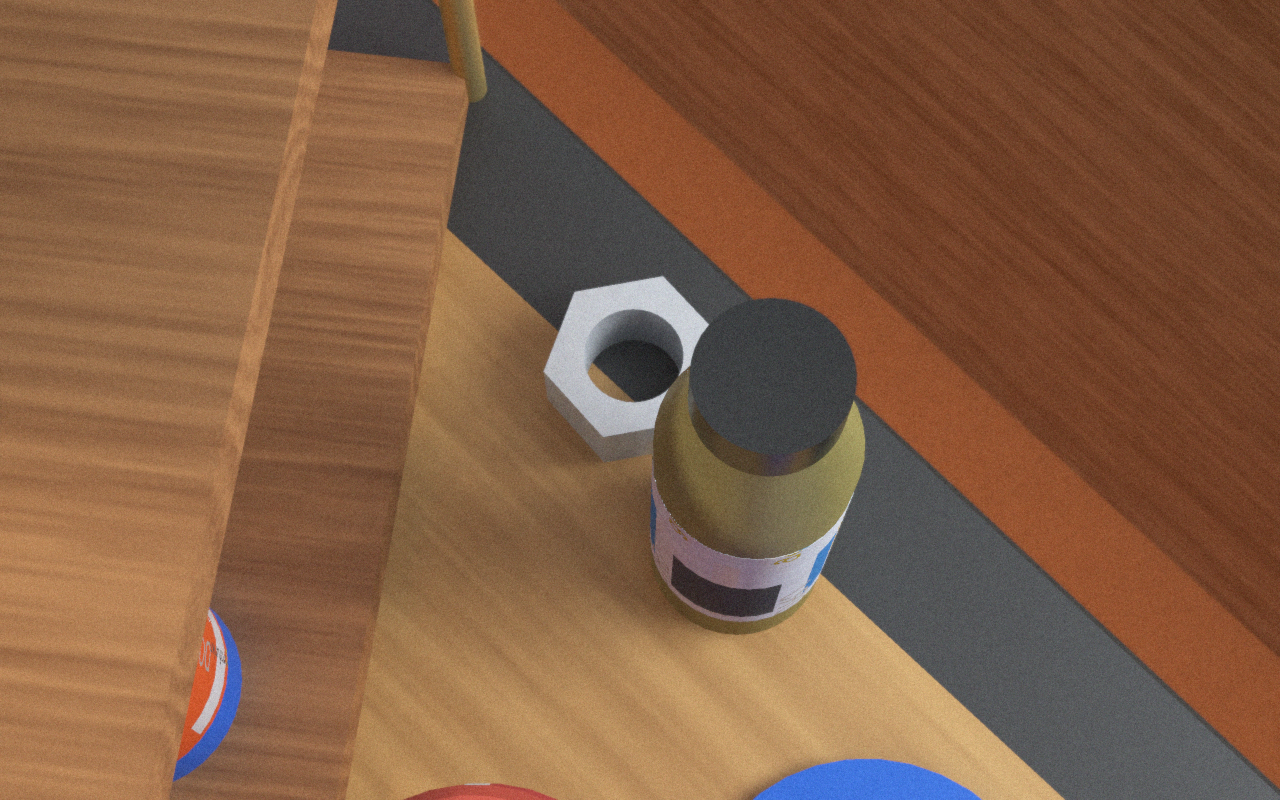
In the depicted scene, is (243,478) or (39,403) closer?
(39,403)

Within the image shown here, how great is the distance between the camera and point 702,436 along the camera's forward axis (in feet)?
1.030

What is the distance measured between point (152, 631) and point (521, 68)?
3.845 ft

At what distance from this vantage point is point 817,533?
342 millimetres

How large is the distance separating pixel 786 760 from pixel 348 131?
195 mm

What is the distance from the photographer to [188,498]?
261 mm

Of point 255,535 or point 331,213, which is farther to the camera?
point 331,213

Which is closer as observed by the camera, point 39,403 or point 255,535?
point 39,403

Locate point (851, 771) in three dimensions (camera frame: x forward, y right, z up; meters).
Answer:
(0.401, 0.049, -0.087)

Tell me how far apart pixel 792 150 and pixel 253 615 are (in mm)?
907

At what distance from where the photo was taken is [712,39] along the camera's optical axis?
48.41 inches

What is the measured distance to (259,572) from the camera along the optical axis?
1.338 feet

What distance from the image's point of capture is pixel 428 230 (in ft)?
1.438

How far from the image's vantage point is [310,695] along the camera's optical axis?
39.8 centimetres

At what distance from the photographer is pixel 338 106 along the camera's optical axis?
1.477 feet

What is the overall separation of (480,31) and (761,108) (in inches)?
10.98

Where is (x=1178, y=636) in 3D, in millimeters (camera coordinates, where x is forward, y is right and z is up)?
(1230, 386, -169)

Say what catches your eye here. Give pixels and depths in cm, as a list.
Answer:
- bottle (754, 466): 31.0 cm
